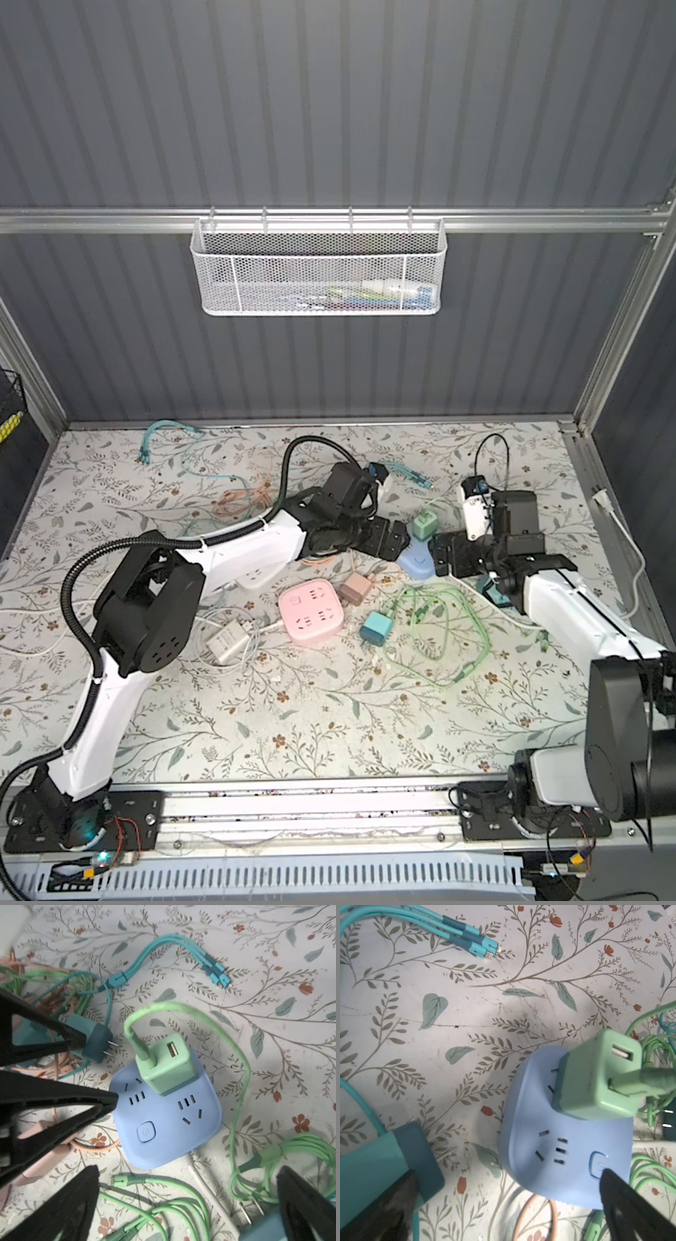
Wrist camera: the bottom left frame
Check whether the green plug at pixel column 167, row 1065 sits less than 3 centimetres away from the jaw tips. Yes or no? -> no
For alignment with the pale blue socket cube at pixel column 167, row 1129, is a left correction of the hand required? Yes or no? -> yes
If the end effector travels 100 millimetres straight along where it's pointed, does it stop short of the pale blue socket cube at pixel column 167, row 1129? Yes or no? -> no
